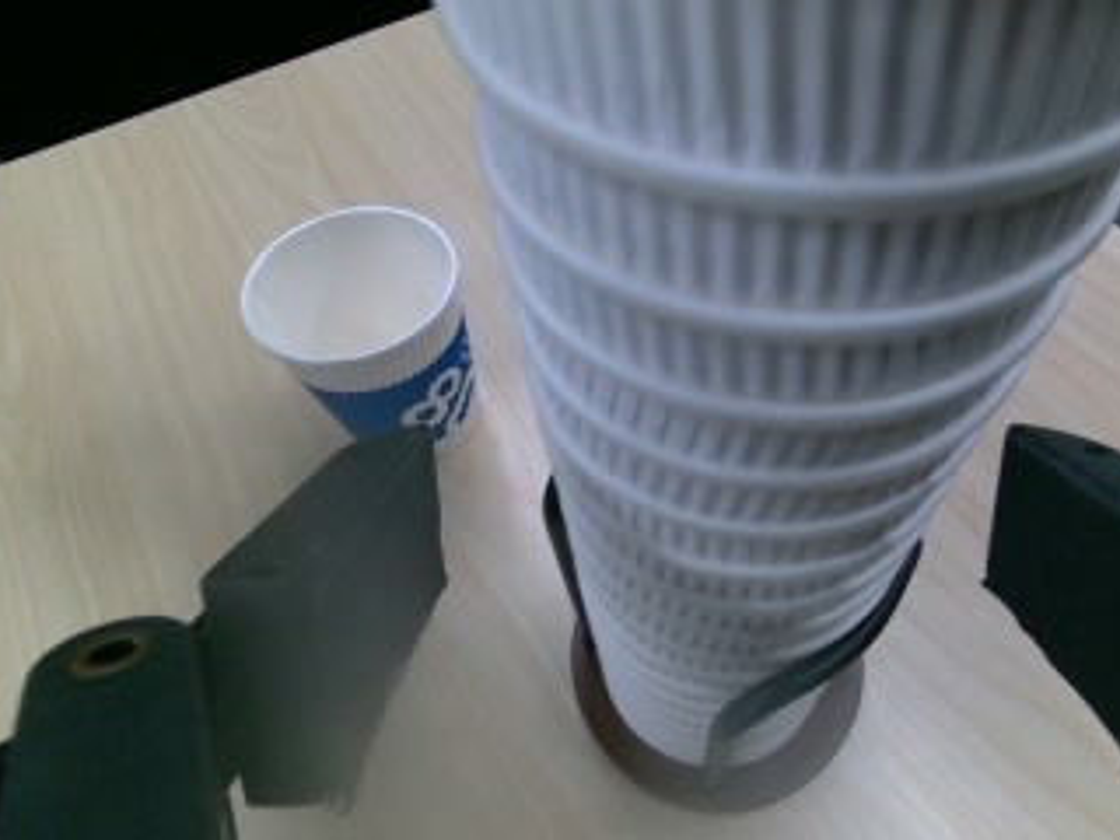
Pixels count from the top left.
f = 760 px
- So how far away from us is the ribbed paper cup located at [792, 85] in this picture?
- Around 6.1 cm.
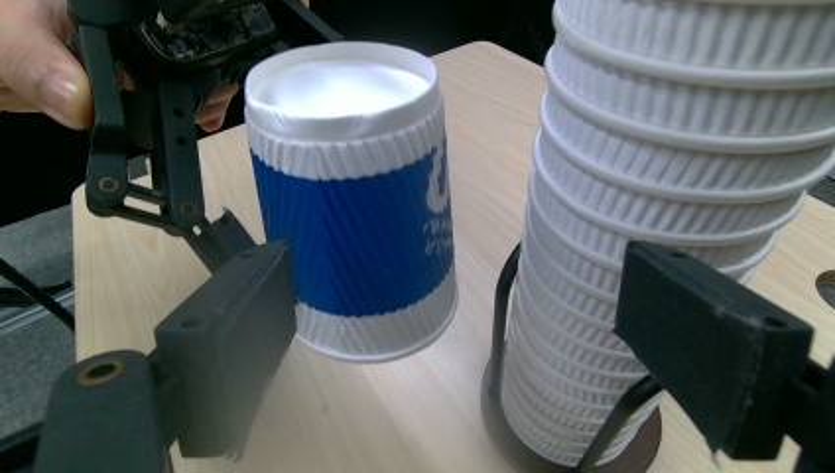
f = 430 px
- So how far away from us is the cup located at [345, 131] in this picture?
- Around 10.5 cm.
